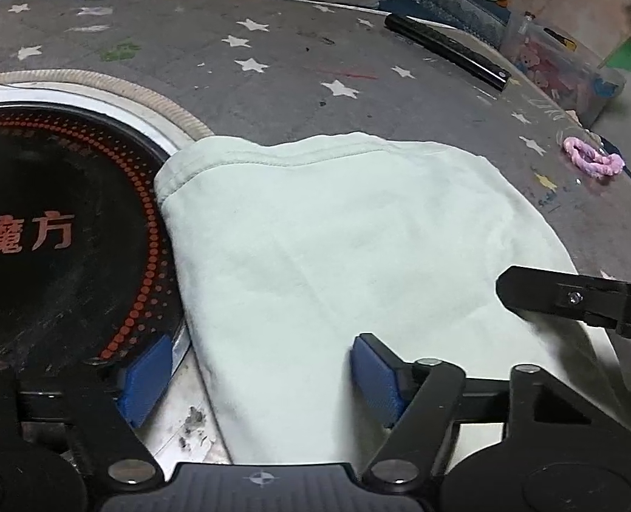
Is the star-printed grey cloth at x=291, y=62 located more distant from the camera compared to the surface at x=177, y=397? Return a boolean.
True
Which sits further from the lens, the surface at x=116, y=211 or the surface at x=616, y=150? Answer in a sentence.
The surface at x=616, y=150 is further.
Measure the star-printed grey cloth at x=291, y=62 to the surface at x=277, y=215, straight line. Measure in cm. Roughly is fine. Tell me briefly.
Roughly 22 cm in a straight line.
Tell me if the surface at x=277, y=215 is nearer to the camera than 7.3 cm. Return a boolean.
False
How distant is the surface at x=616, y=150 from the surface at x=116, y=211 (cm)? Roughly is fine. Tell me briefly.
163 cm or so.
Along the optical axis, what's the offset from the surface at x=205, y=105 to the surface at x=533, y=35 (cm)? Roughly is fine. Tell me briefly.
101 cm more distance.
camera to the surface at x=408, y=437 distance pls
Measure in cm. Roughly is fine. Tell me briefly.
About 7 cm from the camera.
